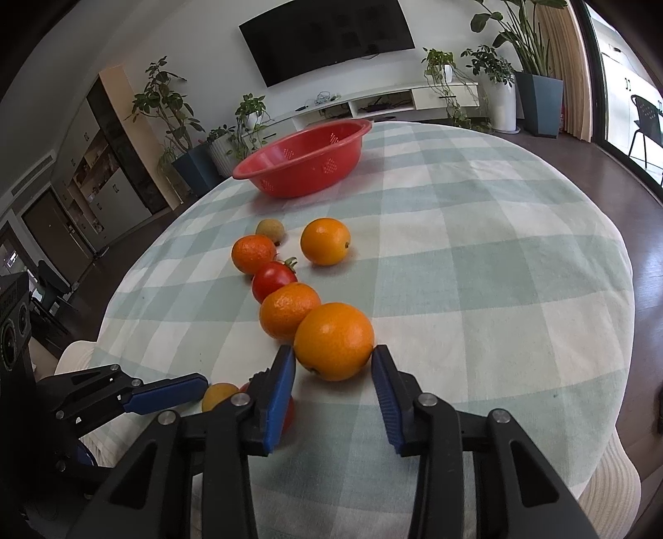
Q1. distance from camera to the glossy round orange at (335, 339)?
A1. Its depth is about 11.3 cm.

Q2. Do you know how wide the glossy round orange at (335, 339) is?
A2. It's about 3.7 cm across.

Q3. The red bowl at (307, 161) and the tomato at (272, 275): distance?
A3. It comes to 14.4 cm.

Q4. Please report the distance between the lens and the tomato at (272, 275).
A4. Close to 16.7 cm.

